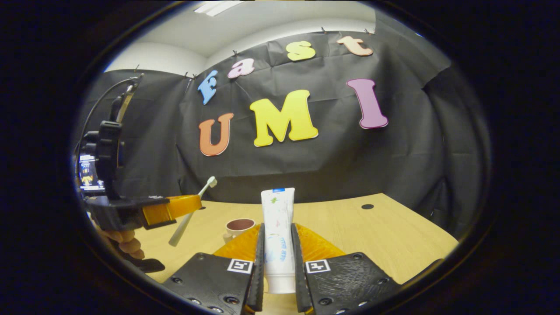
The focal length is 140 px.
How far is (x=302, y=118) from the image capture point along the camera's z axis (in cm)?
68.4

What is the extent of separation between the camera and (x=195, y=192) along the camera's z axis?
3.082ft

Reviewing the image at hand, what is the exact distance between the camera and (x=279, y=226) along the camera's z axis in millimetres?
119

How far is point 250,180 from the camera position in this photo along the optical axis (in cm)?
76.8

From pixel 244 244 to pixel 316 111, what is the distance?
2.294ft

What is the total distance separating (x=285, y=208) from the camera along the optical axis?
13.5 cm

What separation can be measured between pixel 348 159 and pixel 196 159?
101.2cm

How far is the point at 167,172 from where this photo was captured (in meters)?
0.917

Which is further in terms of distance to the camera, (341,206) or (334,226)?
(341,206)

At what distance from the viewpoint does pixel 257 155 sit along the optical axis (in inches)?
30.07

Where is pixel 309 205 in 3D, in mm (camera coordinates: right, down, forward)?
(137, 242, 638)

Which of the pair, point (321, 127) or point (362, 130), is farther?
point (321, 127)

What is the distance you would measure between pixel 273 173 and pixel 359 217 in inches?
18.96

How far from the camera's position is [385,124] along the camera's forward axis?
50.6 centimetres

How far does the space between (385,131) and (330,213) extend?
0.499 meters

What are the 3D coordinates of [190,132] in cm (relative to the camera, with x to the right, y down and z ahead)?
(-76.8, -27.2, 97.7)
